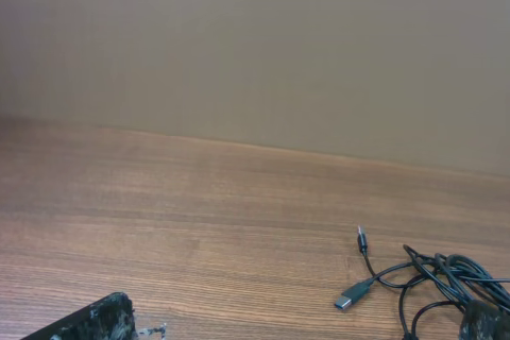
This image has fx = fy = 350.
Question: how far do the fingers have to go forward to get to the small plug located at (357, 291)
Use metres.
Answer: ~0.186 metres

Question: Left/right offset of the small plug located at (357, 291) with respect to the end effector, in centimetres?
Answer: right: 5.3 centimetres

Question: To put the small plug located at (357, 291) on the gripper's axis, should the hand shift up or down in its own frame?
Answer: down

